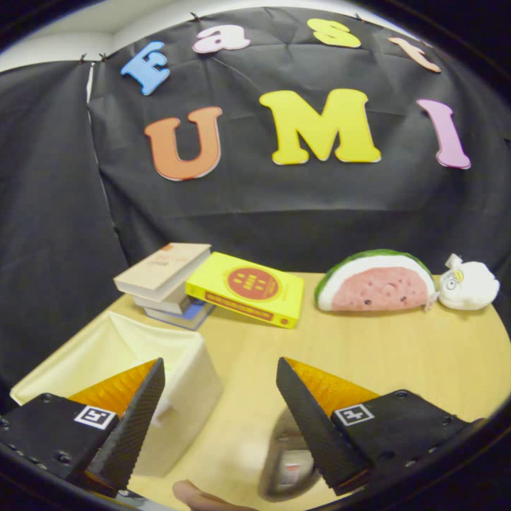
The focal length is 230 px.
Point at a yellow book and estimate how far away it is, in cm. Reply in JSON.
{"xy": [250, 288], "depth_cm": 51.2}
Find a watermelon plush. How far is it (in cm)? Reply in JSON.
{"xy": [382, 281], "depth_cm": 41.2}
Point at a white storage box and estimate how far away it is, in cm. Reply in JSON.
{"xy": [117, 343], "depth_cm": 34.7}
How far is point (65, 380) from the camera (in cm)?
24.6
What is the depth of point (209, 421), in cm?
26.0
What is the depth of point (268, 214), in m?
0.762
